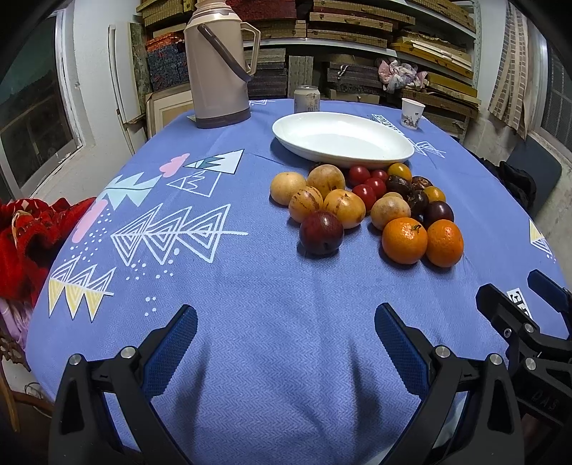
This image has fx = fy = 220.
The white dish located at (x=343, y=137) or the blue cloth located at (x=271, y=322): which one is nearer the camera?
the blue cloth
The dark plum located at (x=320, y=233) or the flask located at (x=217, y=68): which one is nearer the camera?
the dark plum
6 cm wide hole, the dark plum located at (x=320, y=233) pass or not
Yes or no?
yes
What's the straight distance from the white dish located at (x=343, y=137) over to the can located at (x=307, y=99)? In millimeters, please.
151 mm
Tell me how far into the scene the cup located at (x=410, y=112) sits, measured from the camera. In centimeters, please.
46.7 cm
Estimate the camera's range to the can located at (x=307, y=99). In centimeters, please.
43.7 cm
